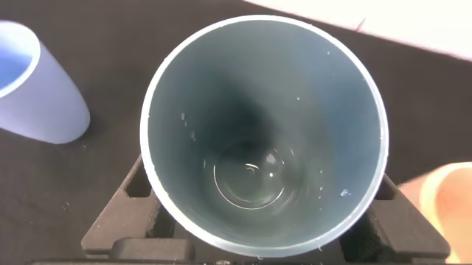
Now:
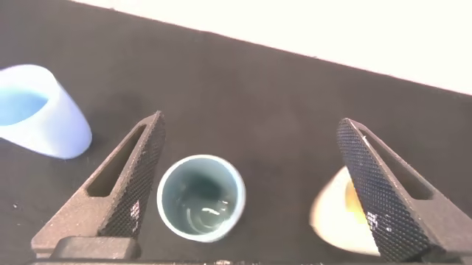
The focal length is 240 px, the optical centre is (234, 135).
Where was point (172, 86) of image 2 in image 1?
hidden
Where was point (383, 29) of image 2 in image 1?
out of view
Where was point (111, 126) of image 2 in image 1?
[114, 107]
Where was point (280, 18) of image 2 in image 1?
out of view
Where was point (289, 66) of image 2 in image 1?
hidden
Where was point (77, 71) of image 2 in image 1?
[72, 39]
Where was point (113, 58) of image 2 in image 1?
[116, 25]
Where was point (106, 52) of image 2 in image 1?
[107, 18]
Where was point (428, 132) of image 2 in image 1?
out of view
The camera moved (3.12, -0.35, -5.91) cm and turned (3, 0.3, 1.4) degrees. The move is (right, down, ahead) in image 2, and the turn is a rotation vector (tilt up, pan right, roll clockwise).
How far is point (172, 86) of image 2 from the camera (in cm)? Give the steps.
Match in image 1: hidden, so can't triangulate
Depth ≈ 37.8 cm
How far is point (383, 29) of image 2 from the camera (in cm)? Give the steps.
Match in image 1: out of view, so can't triangulate
Depth ≈ 37.8 cm
